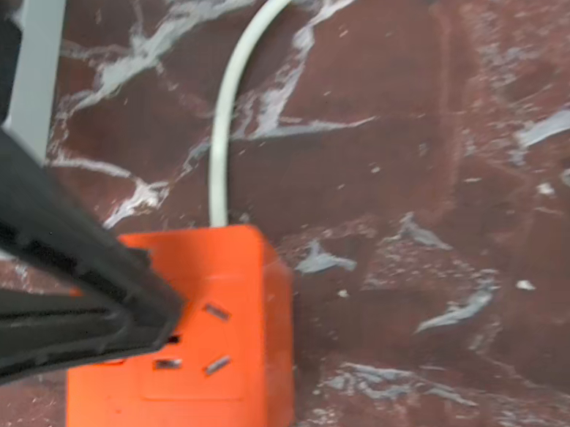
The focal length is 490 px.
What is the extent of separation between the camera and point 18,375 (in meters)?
0.11

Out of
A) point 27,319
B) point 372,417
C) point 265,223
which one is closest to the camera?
point 27,319

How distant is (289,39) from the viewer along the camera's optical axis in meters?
0.26

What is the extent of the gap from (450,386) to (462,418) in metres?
0.01

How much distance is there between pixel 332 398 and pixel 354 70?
0.474 feet

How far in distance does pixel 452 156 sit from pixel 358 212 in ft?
0.15

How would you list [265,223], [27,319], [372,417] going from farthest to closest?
[265,223] > [372,417] > [27,319]

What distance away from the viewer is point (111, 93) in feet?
0.86

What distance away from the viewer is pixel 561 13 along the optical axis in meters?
0.25

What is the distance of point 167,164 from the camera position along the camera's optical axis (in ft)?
0.82

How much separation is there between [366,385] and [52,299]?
142 millimetres

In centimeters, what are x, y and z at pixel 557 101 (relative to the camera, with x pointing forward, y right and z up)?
(24.0, 11.8, 4.3)

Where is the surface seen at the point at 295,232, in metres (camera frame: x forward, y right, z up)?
(0.234, 0.004, -0.010)

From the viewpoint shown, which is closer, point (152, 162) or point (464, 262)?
point (464, 262)

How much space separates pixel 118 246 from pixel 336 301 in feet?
0.42

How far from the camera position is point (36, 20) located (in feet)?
0.83

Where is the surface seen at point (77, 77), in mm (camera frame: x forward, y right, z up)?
(266, -112, 66)

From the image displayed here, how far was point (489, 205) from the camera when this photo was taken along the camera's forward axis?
0.23m

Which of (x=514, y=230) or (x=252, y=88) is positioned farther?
(x=252, y=88)

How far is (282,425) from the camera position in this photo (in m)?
0.15

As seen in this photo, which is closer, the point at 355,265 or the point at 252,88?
the point at 355,265

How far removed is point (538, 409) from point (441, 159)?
0.351ft

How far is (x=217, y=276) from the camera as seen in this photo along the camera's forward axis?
13.6 centimetres
